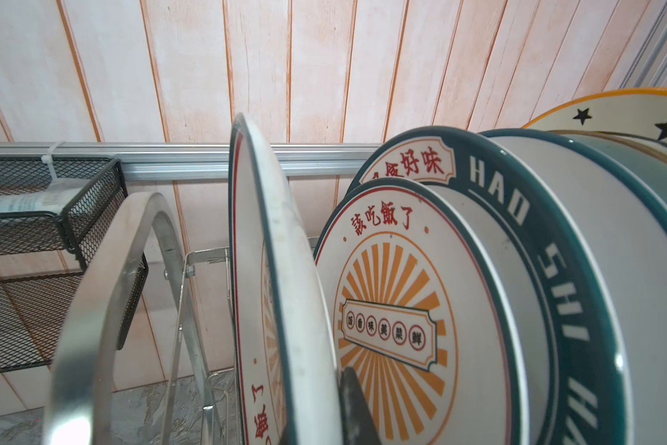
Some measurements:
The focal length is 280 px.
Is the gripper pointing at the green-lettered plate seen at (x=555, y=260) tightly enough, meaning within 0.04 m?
No

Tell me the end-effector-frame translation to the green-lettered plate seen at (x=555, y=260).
Right: 0.072 m, up: 0.038 m, forward: 0.015 m

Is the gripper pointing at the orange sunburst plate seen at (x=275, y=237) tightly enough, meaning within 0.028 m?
No

